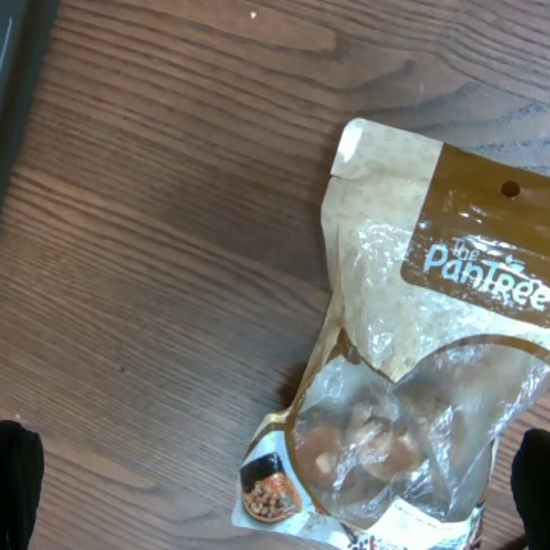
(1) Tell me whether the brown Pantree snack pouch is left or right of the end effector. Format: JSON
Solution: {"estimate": "right"}
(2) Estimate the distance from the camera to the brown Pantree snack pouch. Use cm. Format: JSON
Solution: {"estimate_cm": 21.2}
